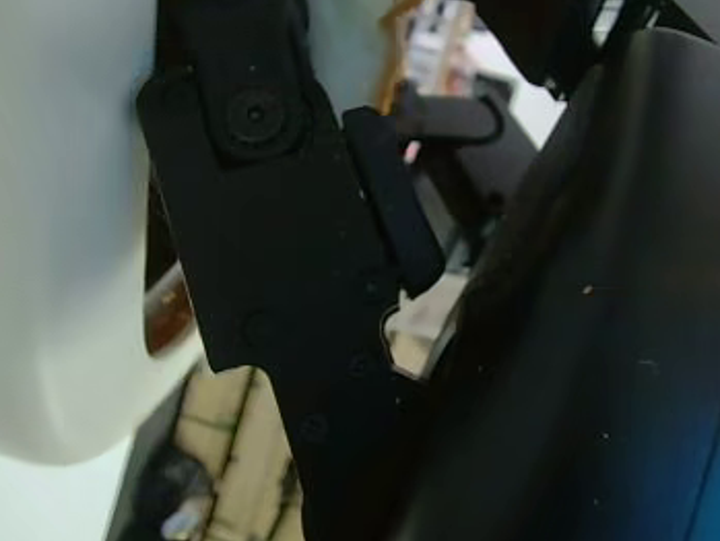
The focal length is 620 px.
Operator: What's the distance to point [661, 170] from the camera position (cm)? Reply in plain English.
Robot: Close to 6.1cm.
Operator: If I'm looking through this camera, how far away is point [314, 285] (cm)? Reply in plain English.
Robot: Looks like 7.7cm.
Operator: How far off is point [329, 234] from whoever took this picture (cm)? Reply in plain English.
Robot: Close to 7.7cm.
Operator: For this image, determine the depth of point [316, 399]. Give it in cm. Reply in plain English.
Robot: I'd say 7.7cm.
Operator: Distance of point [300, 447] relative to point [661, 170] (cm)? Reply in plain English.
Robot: About 5.1cm.
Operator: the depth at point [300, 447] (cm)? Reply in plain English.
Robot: That's 7.7cm.
